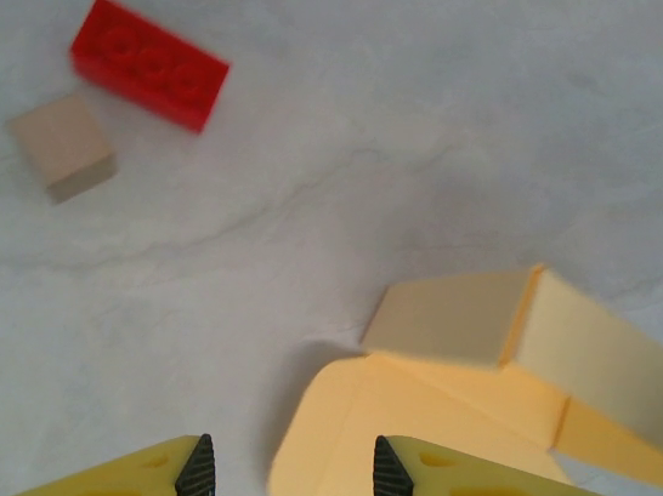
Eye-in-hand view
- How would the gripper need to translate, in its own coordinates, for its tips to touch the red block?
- 73 millimetres left; 71 millimetres up; 164 millimetres forward.
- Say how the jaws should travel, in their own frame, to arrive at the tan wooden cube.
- 92 millimetres left; 40 millimetres up; 128 millimetres forward.
